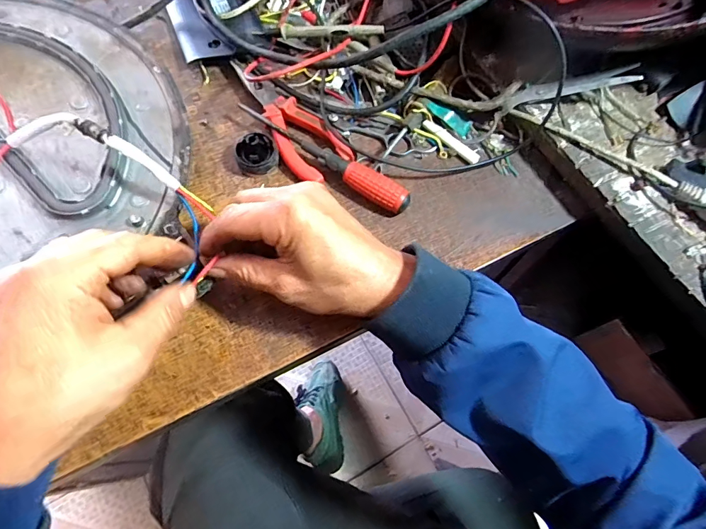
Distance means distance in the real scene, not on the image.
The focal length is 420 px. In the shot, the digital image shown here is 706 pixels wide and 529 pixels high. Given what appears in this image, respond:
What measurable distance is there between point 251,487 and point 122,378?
32.2 centimetres

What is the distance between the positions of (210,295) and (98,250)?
4.20 inches

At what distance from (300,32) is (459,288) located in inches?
11.08

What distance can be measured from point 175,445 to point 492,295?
39.4cm

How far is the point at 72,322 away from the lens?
8.06 inches

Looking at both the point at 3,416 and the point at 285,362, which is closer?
the point at 3,416

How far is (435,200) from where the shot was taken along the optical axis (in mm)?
360

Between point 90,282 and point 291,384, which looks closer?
point 90,282

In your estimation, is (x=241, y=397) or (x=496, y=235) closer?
(x=496, y=235)

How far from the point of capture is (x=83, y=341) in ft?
0.68

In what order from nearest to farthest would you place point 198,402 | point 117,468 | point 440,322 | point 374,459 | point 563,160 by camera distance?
1. point 440,322
2. point 198,402
3. point 563,160
4. point 117,468
5. point 374,459

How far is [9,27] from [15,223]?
174mm

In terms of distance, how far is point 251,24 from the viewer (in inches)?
15.82

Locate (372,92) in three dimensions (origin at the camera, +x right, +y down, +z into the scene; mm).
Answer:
(19, -164, 399)

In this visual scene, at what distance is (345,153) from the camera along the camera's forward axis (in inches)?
14.37

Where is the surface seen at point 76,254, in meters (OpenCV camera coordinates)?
(-0.136, -0.005, 0.212)

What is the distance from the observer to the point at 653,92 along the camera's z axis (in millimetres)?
359

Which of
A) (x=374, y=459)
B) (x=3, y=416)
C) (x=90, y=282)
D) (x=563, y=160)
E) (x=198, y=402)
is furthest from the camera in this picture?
(x=374, y=459)

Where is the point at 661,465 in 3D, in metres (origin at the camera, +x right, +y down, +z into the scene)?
(0.209, 0.137, 0.278)

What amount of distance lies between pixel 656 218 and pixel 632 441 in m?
0.17

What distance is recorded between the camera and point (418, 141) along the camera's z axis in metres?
0.38

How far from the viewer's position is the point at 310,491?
51.8 centimetres

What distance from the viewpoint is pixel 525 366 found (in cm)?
26.6
